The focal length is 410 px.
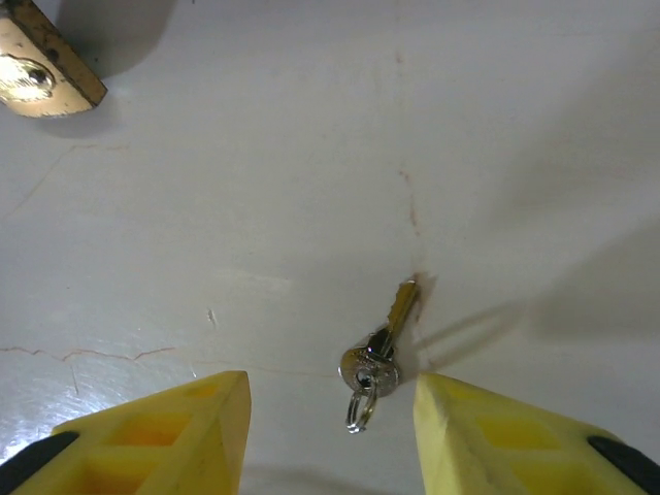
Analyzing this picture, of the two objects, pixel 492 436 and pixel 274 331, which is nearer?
pixel 492 436

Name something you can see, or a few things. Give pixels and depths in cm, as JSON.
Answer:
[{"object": "small silvery key", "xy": [384, 342], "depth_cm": 10.2}, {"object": "padlock", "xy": [41, 77], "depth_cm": 9.3}]

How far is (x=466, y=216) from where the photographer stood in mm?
90

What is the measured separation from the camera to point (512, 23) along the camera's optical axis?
78 mm

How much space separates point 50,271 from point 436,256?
0.12 meters

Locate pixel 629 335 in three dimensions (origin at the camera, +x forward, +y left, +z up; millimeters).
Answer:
(86, -65, -19)

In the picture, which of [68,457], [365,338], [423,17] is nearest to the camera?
[68,457]

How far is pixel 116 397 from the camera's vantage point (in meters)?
0.14

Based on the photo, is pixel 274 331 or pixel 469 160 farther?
pixel 274 331

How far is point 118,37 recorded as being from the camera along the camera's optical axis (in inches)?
4.07

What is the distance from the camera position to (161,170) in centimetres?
11.0

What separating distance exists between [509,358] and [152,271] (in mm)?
100

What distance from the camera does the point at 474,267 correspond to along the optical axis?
0.302 ft

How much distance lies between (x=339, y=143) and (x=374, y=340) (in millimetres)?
50

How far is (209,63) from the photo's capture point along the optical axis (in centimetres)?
9.8

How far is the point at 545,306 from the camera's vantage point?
0.294 ft

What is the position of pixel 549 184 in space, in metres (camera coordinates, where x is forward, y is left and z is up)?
(0.083, -0.046, 0.013)

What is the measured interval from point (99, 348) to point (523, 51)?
0.15 metres
